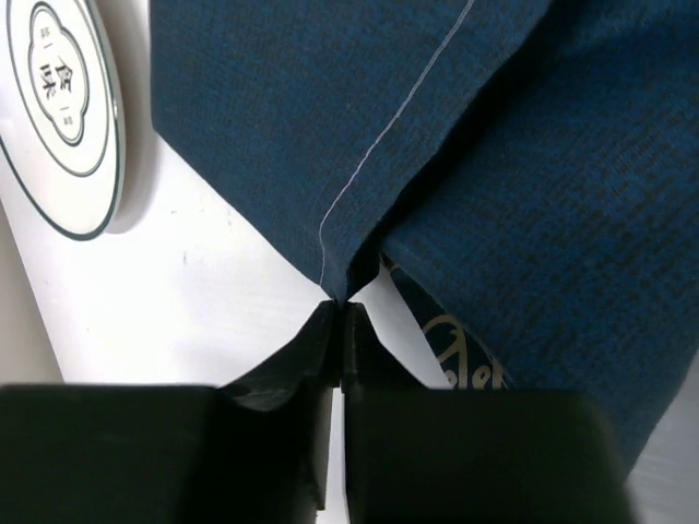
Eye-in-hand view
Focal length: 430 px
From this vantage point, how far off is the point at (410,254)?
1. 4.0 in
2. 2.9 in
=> 1
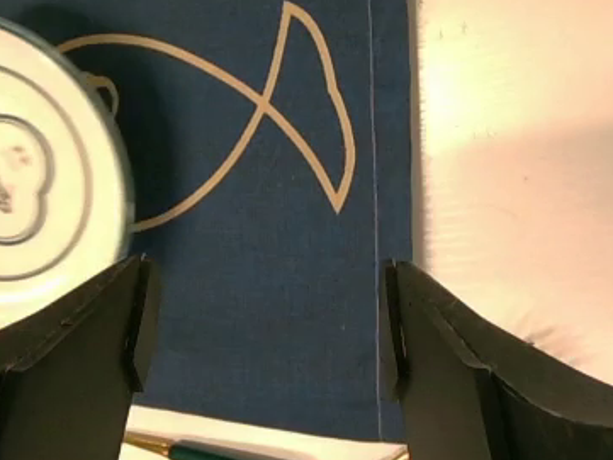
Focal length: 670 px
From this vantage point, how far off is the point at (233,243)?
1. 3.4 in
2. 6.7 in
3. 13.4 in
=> 3
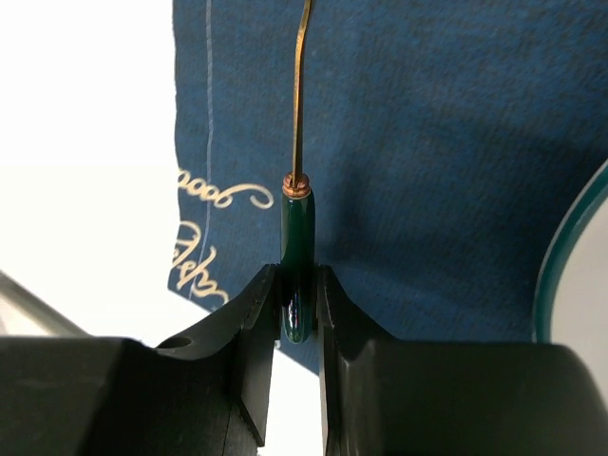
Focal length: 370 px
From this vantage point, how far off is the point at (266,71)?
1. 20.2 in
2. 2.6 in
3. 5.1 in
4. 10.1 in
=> 3
